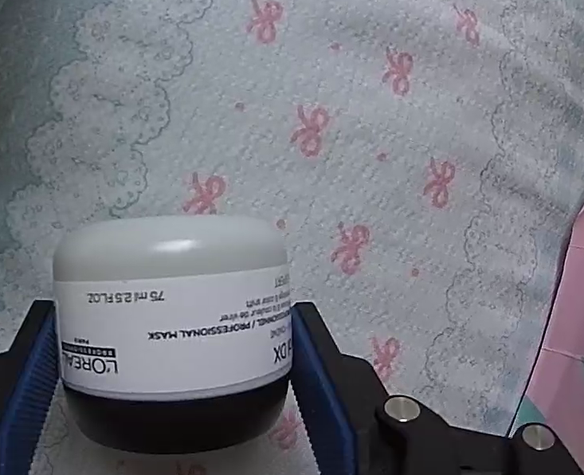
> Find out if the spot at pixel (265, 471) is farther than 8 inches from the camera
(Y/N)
N
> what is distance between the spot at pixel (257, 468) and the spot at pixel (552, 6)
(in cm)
20.9 centimetres
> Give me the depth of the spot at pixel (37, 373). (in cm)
8.7 centimetres
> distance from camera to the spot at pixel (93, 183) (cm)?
13.5 centimetres
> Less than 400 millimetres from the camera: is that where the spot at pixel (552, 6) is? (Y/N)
Y
